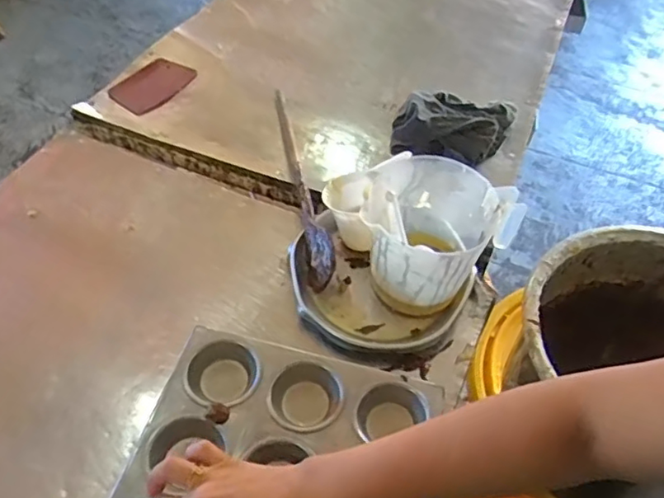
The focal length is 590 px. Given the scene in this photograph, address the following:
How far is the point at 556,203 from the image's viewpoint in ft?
6.739

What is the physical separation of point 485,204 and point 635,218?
173.4 cm

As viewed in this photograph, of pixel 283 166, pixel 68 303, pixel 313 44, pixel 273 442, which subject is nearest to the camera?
pixel 273 442

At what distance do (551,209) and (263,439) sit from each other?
172.3 cm

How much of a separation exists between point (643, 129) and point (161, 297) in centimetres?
228.5

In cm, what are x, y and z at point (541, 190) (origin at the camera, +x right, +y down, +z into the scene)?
(75.6, -21.2, 210.4)

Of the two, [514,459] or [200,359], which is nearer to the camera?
[514,459]

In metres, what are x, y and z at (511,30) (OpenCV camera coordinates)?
(0.336, -0.406, 1.091)

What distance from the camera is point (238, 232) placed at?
0.725 metres

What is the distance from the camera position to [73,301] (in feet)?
2.202

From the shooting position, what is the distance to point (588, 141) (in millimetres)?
2275

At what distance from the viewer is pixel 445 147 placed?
0.822 meters

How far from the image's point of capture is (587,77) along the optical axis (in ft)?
8.430

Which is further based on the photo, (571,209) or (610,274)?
(571,209)

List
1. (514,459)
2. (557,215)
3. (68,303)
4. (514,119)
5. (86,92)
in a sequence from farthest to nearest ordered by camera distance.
(86,92), (557,215), (514,119), (68,303), (514,459)

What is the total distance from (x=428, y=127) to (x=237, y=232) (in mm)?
307

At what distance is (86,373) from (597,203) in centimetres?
189.1

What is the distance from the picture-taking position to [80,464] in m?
0.553

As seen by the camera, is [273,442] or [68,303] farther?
[68,303]

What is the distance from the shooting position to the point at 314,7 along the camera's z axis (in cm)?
111.8

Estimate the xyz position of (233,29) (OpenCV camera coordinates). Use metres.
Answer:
(-0.166, -0.375, 1.025)

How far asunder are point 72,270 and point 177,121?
10.95 inches

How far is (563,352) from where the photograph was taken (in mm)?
906
